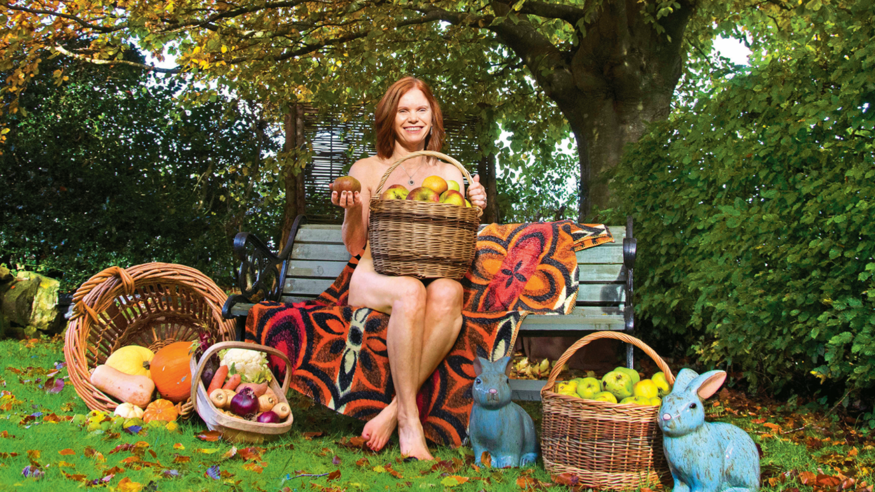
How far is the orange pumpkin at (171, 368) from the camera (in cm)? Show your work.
Edge pixels: (174, 342), (174, 402)
Real size ≈ 28.3 cm
Size in pixels = 402 - 342 = 60 px
Focal length ≈ 660 px
Depth = focal length × real size / size in pixels = 660 × 28.3 / 60 = 311.3 cm
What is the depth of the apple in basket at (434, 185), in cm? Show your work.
Edge pixels: (425, 178), (447, 189)
Real size ≈ 11.1 cm
Size in pixels = √((447 - 425)² + (189 - 178)²) = 25 px
Depth = focal length × real size / size in pixels = 660 × 11.1 / 25 = 293.0 cm
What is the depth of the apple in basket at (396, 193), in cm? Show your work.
Edge pixels: (381, 193), (409, 192)
Real size ≈ 12.1 cm
Size in pixels = √((409 - 381)² + (193 - 192)²) = 28 px
Depth = focal length × real size / size in pixels = 660 × 12.1 / 28 = 285.2 cm
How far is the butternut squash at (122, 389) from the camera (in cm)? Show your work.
Edge pixels: (91, 375), (151, 394)
Real size ≈ 29.6 cm
Size in pixels = √((151 - 91)² + (394 - 375)²) = 63 px
Depth = focal length × real size / size in pixels = 660 × 29.6 / 63 = 310.1 cm
